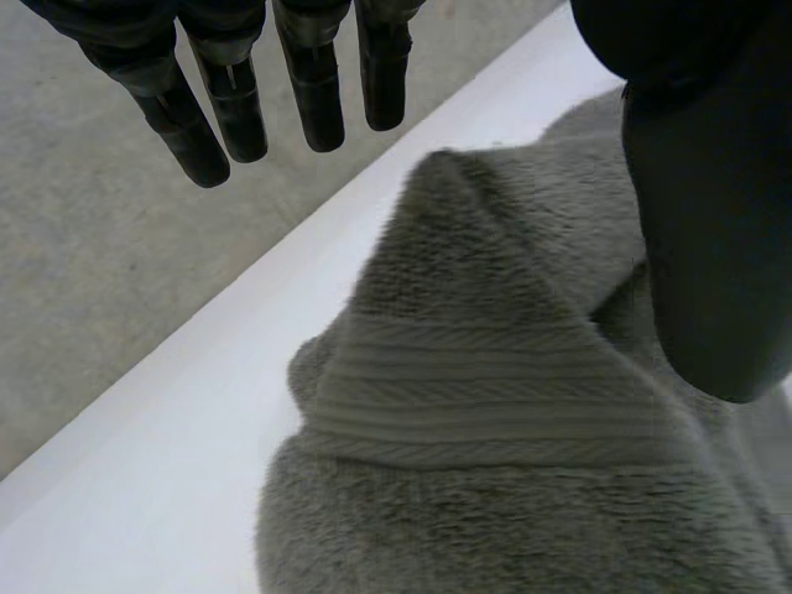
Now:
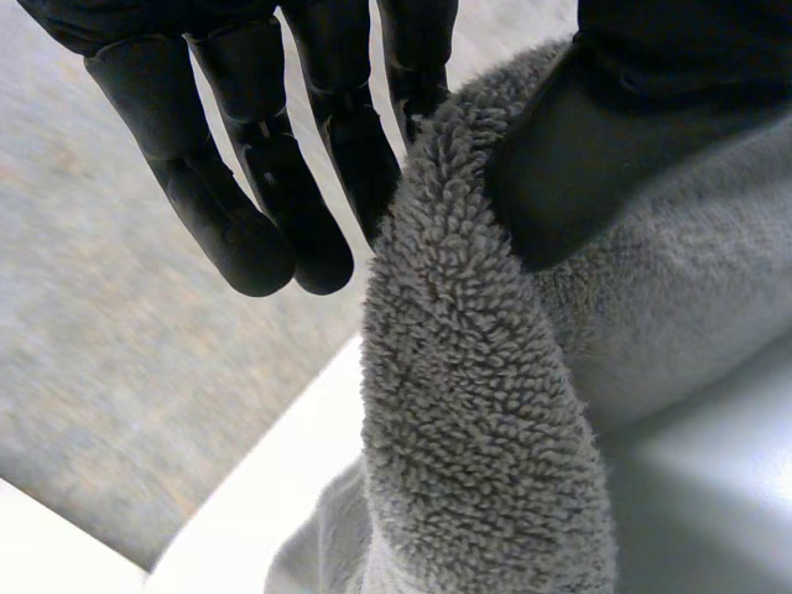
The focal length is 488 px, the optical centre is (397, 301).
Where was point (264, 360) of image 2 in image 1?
[109, 317]
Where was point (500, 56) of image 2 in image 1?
hidden
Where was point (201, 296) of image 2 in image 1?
[38, 245]
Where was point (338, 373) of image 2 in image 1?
[187, 336]
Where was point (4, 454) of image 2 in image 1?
out of view
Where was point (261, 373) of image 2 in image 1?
[105, 329]
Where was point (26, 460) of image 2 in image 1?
out of view
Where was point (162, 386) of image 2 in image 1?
out of view
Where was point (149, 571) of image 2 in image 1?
out of view
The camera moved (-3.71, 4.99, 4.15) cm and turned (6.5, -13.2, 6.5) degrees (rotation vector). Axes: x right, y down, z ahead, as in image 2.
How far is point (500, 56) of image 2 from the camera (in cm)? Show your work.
Match in image 1: hidden, so can't triangulate
Depth ≈ 72.4 cm
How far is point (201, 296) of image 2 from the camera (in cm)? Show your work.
Match in image 1: (38, 245)
Lens distortion: small
Corrected for the turn = (38, 245) rotated by (-6.5, 13.2, -6.5) degrees = (188, 334)
Disparity in y = 334 - 296 = 38 px
Pixels from centre = 334 - 301 = 33 px
Depth = (focal length · move down - pixels from centre · move ahead) / disparity = (488 · 4.99 - 33 · 4.15) / 38 = (2435.12 - 136.95) / 38 = 2298.17 / 38 = 60.5 cm
